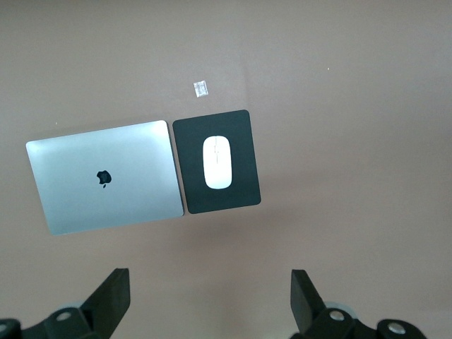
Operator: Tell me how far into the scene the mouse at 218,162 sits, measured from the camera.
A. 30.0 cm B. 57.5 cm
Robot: B. 57.5 cm
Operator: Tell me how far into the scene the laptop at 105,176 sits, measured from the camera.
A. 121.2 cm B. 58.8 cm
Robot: B. 58.8 cm
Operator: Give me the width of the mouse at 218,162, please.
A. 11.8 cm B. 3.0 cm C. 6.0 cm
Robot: C. 6.0 cm
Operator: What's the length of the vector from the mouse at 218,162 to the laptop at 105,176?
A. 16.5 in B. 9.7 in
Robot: B. 9.7 in
